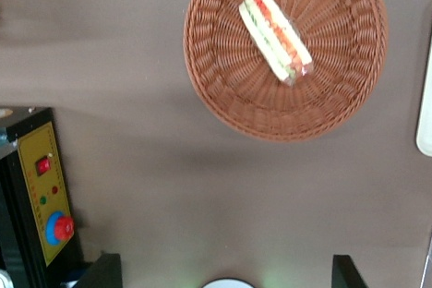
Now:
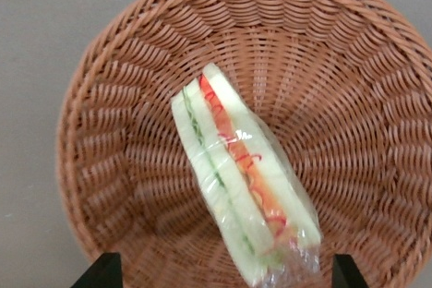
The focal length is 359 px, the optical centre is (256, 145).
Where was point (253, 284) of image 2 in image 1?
[283, 79]
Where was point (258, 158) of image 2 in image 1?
[284, 28]
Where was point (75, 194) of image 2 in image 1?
[192, 56]
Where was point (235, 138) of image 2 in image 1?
[273, 20]
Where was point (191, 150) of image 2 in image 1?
[251, 28]
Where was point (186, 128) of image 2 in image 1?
[248, 18]
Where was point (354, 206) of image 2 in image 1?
[335, 68]
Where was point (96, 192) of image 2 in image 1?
[200, 57]
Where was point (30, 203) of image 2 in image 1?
[158, 70]
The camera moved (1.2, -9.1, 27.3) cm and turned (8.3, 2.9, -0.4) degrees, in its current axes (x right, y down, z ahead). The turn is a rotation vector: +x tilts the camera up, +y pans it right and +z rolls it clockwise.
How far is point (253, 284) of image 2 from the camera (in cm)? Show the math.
In image 1: (283, 79)
Lens distortion: small
Without the rotation = (283, 79) rotated by (-8.3, -2.9, 0.4) degrees = (265, 132)
Parallax in y = 132 − 284 = -152 px
Pixels from centre = 132 − 145 = -13 px
Depth = (focal length × move down − pixels from centre × move ahead) / parallax = (359 × (-9.1) − (-13) × 27.3) / (-152) = (-3266.9 − (-354.9)) / (-152) = -2912 / (-152) = 19.2 cm
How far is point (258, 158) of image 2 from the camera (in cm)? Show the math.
In image 1: (284, 28)
Lens distortion: small
Without the rotation = (284, 28) rotated by (-8.3, -2.9, 0.4) degrees = (266, 84)
Parallax in y = 84 − 158 = -74 px
Pixels from centre = 84 − 145 = -61 px
Depth = (focal length × move down − pixels from centre × move ahead) / parallax = (359 × (-9.1) − (-61) × 27.3) / (-74) = (-3266.9 − (-1665.3)) / (-74) = -1601.6 / (-74) = 21.6 cm
